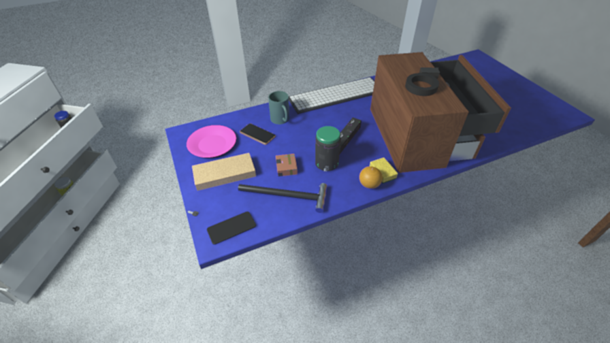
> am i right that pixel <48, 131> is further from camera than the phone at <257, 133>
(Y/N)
Y
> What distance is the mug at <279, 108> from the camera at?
Around 4.7 ft
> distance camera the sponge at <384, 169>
Around 4.1 ft
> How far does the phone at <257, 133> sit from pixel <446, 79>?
Around 2.7 ft
